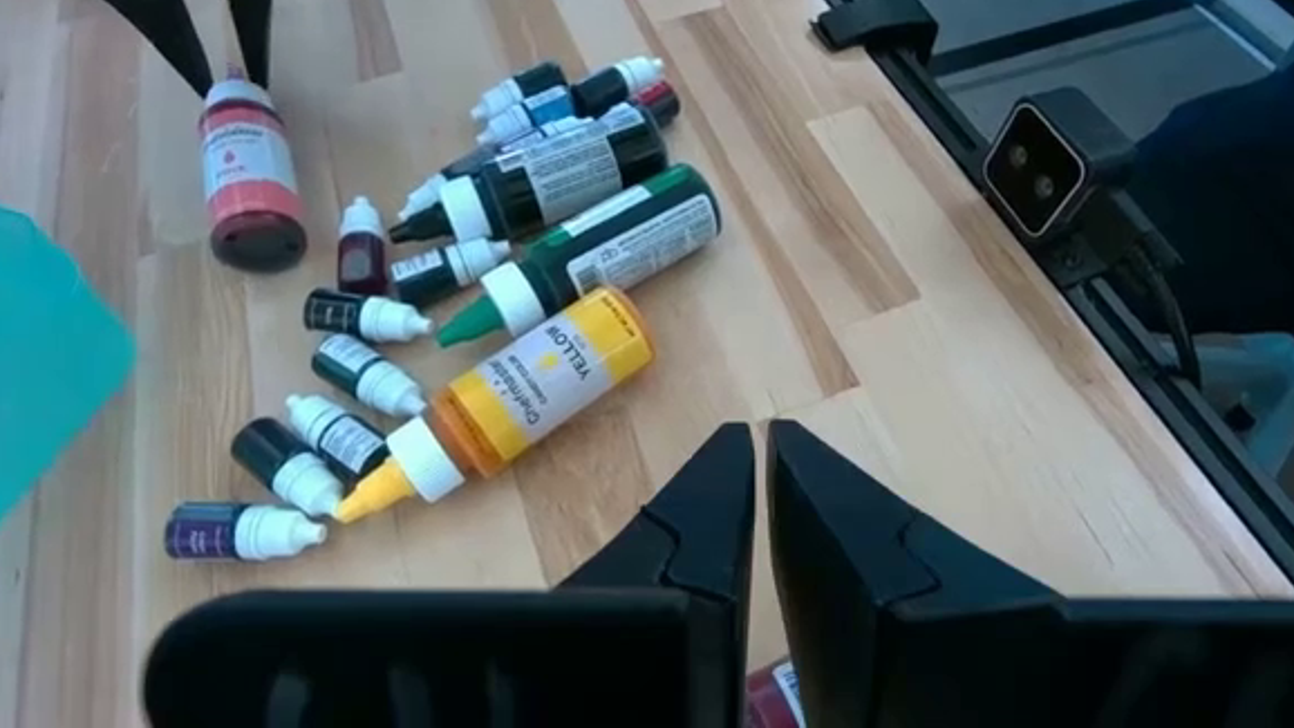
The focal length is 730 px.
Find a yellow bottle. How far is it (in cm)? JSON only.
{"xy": [549, 372], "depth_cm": 24.9}
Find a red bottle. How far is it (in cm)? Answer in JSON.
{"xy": [361, 231], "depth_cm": 30.1}
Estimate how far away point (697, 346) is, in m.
0.291
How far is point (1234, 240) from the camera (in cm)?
57.2
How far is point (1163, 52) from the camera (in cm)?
172.9
